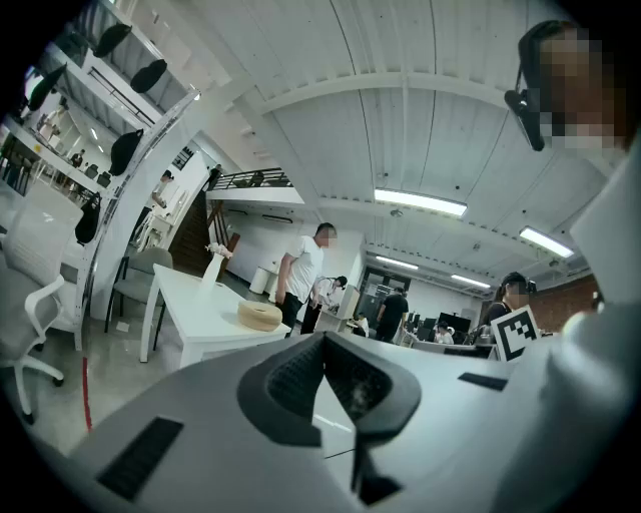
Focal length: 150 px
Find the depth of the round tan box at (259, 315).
about 62.7 cm
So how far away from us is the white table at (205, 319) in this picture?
about 48.5 cm
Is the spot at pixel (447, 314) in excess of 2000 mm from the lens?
yes
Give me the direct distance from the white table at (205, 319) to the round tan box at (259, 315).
about 22.9 cm
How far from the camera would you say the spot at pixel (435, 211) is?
about 208.9 cm
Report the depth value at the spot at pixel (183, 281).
about 72.5 cm
